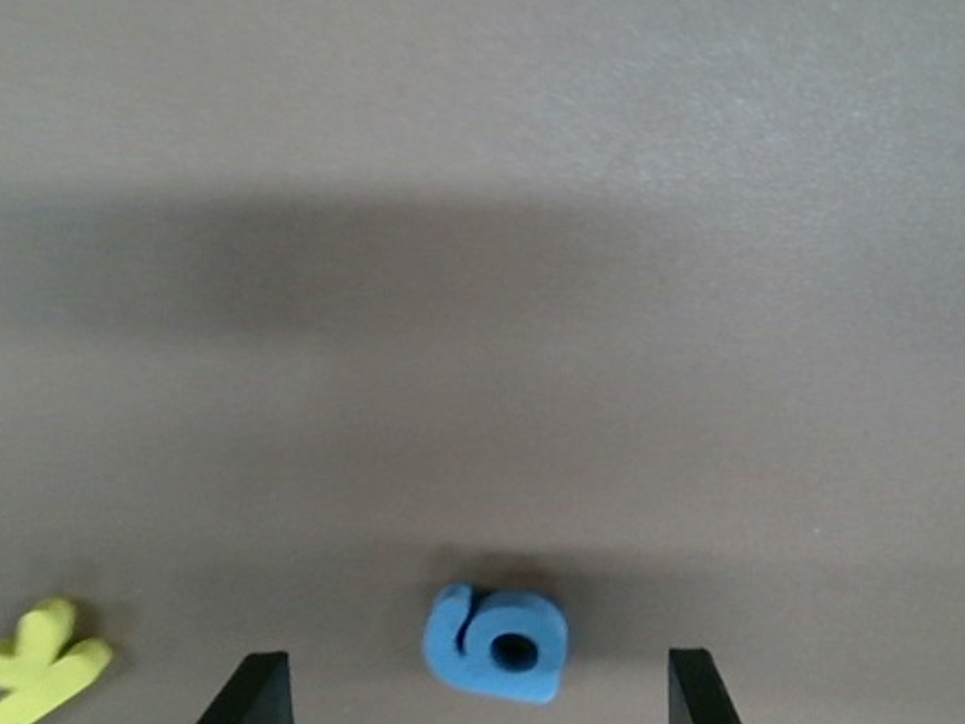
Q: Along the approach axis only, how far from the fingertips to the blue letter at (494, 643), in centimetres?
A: 3.2
